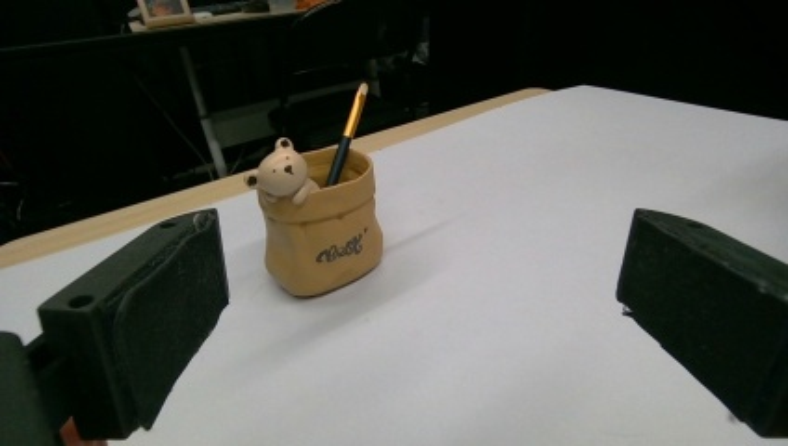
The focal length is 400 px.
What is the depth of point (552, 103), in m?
0.588
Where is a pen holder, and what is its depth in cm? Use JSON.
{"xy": [324, 235], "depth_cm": 25.2}
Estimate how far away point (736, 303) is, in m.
0.067
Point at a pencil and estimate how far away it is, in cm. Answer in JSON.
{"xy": [342, 145], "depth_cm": 28.5}
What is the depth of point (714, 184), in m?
0.364
